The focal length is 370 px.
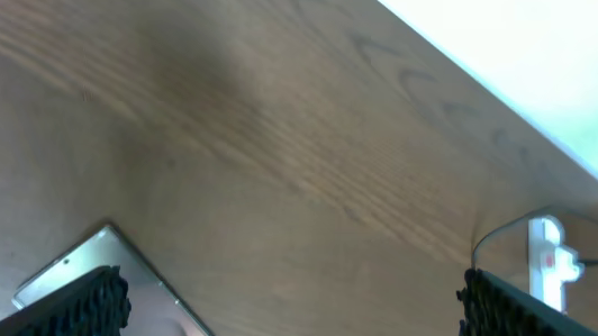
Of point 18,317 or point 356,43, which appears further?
point 356,43

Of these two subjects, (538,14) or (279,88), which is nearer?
(279,88)

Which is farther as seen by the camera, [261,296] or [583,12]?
[583,12]

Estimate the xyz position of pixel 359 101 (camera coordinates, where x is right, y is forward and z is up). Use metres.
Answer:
(0.082, 0.495, 0.090)

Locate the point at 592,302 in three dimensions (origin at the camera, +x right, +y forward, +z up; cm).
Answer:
(58.7, 72.3, -26.9)

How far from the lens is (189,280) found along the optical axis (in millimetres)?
333

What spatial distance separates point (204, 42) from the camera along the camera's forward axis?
1.281 ft

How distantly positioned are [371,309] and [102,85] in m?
0.372

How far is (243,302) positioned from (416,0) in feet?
1.610

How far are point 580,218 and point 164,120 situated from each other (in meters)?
0.860

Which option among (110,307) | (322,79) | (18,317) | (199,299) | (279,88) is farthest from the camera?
(322,79)

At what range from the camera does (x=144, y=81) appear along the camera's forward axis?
34.8 centimetres

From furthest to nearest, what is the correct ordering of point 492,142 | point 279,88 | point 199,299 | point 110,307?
point 492,142 > point 279,88 > point 199,299 > point 110,307

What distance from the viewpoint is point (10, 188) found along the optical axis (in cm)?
27.8

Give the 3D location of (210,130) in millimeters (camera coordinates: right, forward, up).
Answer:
(-90, 374, 38)

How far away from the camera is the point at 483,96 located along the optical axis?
67.2 cm

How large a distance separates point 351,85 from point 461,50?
25.8 centimetres

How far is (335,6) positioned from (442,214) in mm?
338

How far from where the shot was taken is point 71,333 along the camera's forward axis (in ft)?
0.259

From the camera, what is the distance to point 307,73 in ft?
1.503

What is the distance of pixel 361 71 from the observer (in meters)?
0.511

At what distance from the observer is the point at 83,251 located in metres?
0.293

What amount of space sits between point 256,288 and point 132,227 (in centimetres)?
13.2
